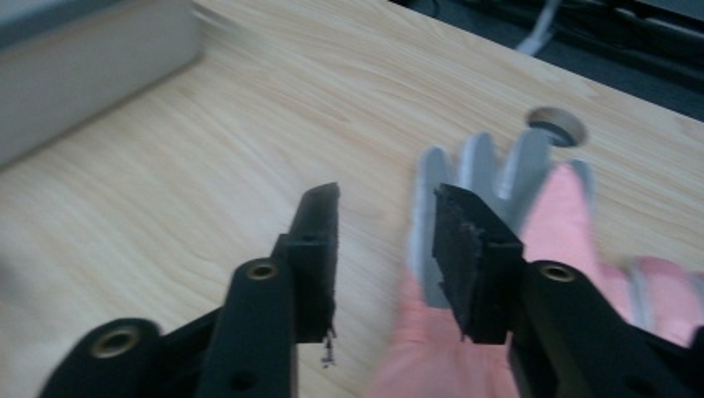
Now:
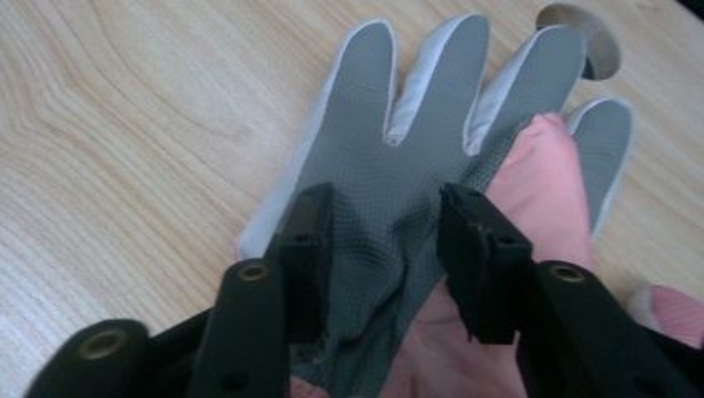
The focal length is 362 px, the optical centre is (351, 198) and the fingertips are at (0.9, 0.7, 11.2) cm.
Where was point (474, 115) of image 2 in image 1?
[496, 179]
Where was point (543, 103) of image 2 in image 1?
[539, 168]
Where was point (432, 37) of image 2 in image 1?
[462, 146]
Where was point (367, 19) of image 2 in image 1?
[428, 143]
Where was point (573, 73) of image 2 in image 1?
[544, 151]
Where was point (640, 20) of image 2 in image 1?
[594, 106]
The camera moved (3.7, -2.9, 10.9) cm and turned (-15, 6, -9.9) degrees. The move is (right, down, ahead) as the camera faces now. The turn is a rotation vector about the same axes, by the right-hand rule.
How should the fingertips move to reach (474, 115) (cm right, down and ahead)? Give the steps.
Match in image 1: (496, 179)
Lens distortion: small
Without the rotation = (496, 179) rotated by (15, -6, 9.9) degrees = (468, 106)
Disparity in y = 106 - 115 = -9 px, too small to triangulate
Depth by eye ≈ 12.8 cm
Right of the camera = (x - centre x) × depth / focal length = (474 - 351) × 12.8 / 362 = 4.3 cm
Down from the camera = (y - centre y) × depth / focal length = (115 - 198) × 12.8 / 362 = -2.9 cm
Offset = (right, down, depth) - fingertips = (4.3, -2.9, 12.8) - (0.9, 0.7, 11.2) = (3.4, -3.6, 1.6) cm
If I closed now, would that point be between the fingertips? no
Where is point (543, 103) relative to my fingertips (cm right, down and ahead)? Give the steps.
Match in image 1: (539, 168)
Lens distortion: small
Without the rotation = (539, 168) rotated by (15, -6, 9.9) degrees = (511, 103)
Disparity in x = 511 - 543 = -32 px
Pixels from centre = 511 - 351 = 160 px
Depth = (focal length × move right - pixels from centre × move ahead) / disparity = (362 × 3.7 - 160 × 10.9) / (-32) = (1339.4 - 1744) / (-32) = -404.6 / (-32) = 12.6 cm
Right of the camera = (x - centre x) × depth / focal length = (543 - 351) × 12.6 / 362 = 6.7 cm
Down from the camera = (y - centre y) × depth / focal length = (103 - 198) × 12.6 / 362 = -3.3 cm
Offset = (right, down, depth) - fingertips = (6.7, -3.3, 12.6) - (0.9, 0.7, 11.2) = (5.8, -4.0, 1.4) cm
If I closed now, would that point be between the fingertips? no
